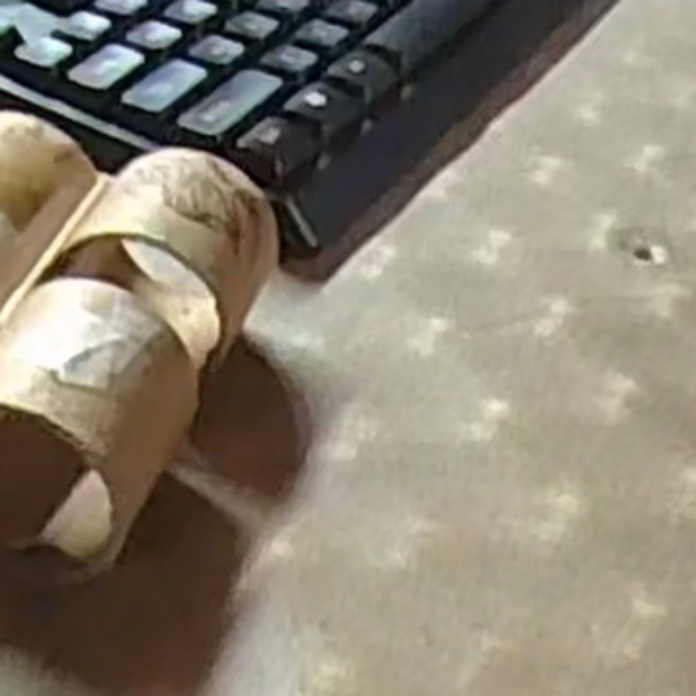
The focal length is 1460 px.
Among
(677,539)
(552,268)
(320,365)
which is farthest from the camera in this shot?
(552,268)

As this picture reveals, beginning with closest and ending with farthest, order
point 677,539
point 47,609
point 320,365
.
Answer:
point 47,609 < point 677,539 < point 320,365

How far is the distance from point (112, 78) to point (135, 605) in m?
0.177

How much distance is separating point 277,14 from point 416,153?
64 millimetres

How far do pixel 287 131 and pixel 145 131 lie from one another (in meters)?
0.040

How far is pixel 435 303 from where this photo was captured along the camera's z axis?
1.242ft

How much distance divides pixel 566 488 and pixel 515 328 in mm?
58

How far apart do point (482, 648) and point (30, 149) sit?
0.491 feet

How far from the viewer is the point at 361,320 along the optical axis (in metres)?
0.368

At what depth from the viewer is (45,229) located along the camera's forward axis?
1.072 ft

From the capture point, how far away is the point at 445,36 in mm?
453

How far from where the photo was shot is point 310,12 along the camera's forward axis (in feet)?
1.470

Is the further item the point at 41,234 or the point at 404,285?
the point at 404,285

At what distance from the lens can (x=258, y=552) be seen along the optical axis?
30.2 centimetres

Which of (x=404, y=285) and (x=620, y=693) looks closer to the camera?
(x=620, y=693)

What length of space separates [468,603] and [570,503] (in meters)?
0.037

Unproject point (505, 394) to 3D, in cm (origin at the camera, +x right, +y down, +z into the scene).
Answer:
(3.6, 1.1, 35.1)

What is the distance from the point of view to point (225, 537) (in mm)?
304

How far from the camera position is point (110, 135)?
39.8cm

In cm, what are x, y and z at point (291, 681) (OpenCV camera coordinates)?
(-1.1, 6.1, 27.6)

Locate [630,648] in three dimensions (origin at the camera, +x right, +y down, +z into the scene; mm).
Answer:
(53, 56, 292)

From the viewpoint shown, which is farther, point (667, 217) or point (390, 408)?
point (667, 217)

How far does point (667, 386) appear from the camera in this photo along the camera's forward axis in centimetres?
35.9
